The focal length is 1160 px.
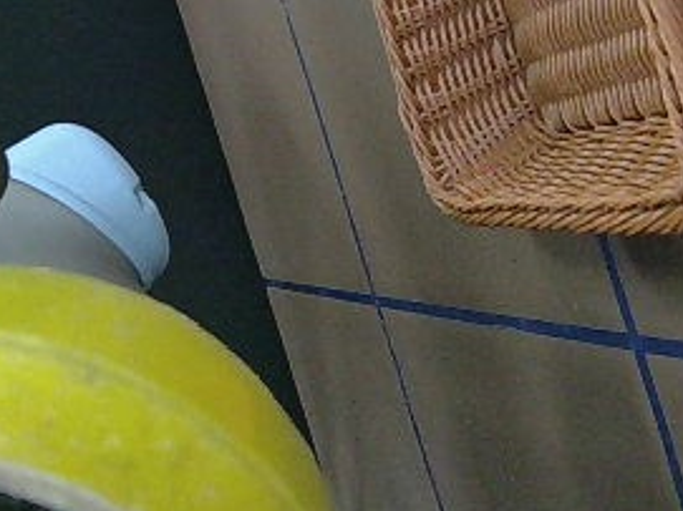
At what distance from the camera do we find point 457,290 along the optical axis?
84.7 centimetres

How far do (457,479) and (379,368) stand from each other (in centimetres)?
13.8

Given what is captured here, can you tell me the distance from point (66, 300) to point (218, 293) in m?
1.309

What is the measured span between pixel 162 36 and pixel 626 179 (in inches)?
38.45

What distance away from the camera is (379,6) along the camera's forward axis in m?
0.622

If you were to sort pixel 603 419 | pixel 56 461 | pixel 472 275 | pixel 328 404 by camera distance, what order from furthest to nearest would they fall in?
pixel 328 404
pixel 472 275
pixel 603 419
pixel 56 461

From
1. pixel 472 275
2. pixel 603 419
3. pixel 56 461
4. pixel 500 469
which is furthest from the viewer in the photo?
pixel 500 469

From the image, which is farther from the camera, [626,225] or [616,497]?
[616,497]

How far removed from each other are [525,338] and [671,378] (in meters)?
0.154

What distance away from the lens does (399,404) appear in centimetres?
105.9

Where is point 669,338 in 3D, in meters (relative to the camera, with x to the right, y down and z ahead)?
(0.161, 0.040, 0.608)

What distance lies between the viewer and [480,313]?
32.31 inches

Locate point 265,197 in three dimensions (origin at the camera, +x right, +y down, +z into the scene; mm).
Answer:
(-82, -63, 1272)

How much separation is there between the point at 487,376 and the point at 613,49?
1.166 ft

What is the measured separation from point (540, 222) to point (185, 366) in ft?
1.410

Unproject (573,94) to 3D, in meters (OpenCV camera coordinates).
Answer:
(0.113, -0.080, 0.582)

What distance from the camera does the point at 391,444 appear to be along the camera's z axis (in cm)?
111.7

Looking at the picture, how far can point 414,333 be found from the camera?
954 mm

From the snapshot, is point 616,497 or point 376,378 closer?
point 616,497

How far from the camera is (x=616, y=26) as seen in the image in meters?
0.529

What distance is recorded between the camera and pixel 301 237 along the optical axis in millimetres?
1192

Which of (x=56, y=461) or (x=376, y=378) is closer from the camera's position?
(x=56, y=461)

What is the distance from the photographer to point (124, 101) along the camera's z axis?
4.516 ft
